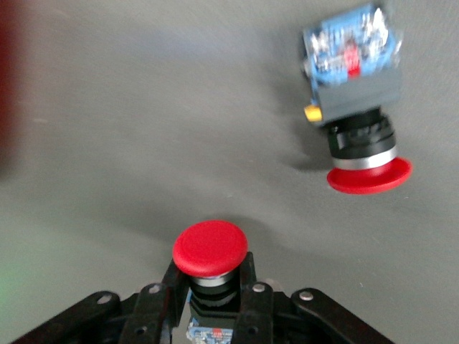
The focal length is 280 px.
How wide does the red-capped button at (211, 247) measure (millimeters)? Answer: 37 millimeters.
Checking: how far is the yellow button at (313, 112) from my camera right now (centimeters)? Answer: 12.3 centimeters.
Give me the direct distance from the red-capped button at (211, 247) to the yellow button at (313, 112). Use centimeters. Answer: 8.0 centimeters.
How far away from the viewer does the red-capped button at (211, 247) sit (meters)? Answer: 0.139 meters.
